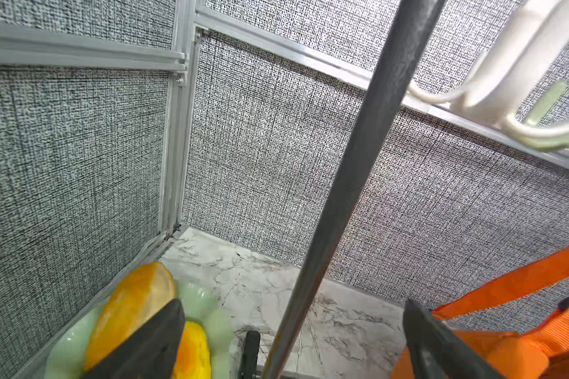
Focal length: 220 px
Q: Give me the side offset to the pale green plate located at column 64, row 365, measured from the fingertips. No need to be exact. Use a full sentence.
A: Centering the tool tip on the pale green plate calls for a sideways translation of 0.28 m to the left.
